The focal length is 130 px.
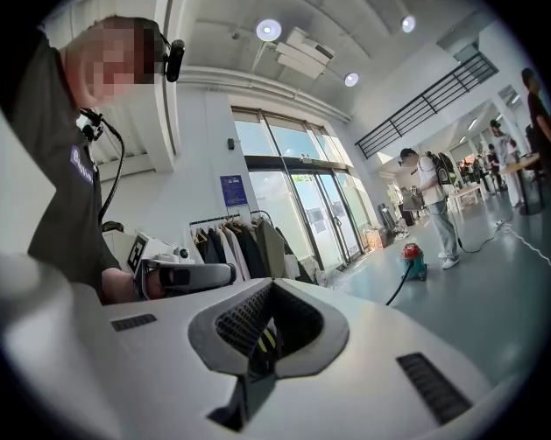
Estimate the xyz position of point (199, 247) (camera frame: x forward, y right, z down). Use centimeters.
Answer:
(112.0, -71.3, 25.8)

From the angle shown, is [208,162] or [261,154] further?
[261,154]

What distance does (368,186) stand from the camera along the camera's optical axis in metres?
3.651

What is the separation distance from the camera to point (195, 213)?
4.580 ft

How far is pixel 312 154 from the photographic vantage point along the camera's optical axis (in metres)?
3.348

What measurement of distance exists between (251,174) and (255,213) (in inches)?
42.73

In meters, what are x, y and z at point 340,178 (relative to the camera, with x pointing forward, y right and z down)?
(3.531, 1.905, -1.202)

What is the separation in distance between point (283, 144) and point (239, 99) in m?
1.622

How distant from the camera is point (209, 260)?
1.005 m

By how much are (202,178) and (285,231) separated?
1.527m

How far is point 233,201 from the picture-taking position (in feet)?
5.383

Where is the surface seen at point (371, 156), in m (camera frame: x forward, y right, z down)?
(3.913, 3.558, -2.334)

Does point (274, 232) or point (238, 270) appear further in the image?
point (274, 232)

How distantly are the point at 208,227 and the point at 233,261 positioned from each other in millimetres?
446

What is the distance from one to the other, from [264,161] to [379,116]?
476.5cm

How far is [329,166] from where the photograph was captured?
3.340 m

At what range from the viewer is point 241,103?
2583 mm

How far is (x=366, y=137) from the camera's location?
3.885 meters

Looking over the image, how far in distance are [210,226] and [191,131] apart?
1639 mm

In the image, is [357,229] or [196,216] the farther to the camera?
[357,229]

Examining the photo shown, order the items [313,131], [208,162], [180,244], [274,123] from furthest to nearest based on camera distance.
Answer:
[313,131], [274,123], [208,162], [180,244]

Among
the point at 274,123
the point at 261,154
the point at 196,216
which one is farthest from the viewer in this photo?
the point at 274,123

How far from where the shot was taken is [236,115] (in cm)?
258.5
